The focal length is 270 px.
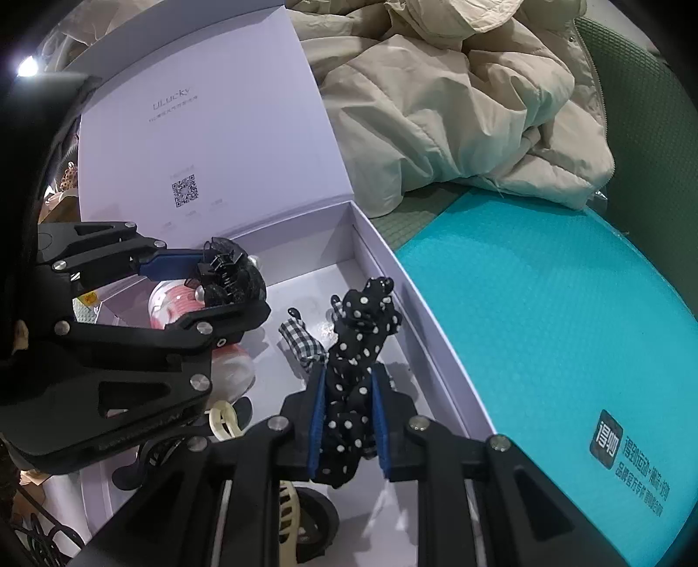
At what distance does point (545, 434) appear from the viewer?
0.409 feet

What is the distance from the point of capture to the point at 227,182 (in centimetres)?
15.7

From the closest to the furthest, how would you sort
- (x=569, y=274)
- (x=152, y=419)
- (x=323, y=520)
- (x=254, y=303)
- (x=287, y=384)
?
(x=152, y=419) < (x=323, y=520) < (x=254, y=303) < (x=287, y=384) < (x=569, y=274)

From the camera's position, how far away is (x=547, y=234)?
22.4cm

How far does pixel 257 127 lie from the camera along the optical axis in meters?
0.151

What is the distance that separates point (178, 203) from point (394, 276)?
0.154 m

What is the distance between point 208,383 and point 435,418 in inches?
4.59

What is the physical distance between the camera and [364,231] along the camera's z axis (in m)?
0.169

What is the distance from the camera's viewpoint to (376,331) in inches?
5.01

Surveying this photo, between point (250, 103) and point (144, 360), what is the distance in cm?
18.0

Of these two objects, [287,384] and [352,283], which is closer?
[287,384]

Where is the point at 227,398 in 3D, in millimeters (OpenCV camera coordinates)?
(-70, 57, 141)

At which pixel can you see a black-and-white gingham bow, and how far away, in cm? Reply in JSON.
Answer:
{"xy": [301, 340], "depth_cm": 15.5}

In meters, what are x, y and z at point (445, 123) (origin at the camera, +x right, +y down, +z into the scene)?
(0.089, -0.160, 0.190)

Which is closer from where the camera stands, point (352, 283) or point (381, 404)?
point (381, 404)

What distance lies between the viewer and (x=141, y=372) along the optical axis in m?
0.067

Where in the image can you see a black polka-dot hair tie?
[362, 332]

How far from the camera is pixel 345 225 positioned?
0.189 meters

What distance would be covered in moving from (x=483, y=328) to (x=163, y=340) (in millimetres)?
190
